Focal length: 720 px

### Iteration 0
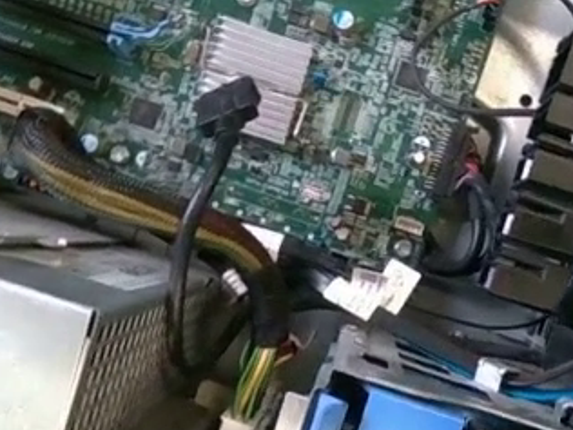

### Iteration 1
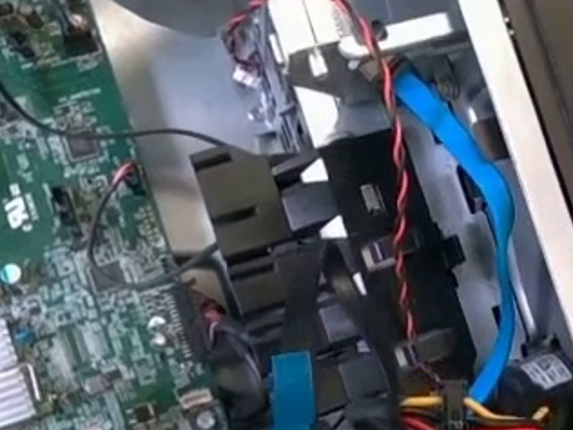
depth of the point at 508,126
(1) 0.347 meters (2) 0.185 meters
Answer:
2
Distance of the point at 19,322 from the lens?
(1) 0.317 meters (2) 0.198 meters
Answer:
1
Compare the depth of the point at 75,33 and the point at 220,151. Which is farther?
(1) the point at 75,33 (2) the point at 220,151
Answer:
1
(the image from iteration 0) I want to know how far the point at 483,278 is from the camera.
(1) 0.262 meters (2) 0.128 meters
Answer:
1
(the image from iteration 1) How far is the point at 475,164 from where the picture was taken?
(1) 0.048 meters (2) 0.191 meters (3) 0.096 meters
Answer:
2
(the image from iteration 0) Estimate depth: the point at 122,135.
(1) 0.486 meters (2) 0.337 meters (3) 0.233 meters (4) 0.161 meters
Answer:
2
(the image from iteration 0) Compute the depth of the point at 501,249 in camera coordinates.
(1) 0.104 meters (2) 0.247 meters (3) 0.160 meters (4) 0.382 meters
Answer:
2
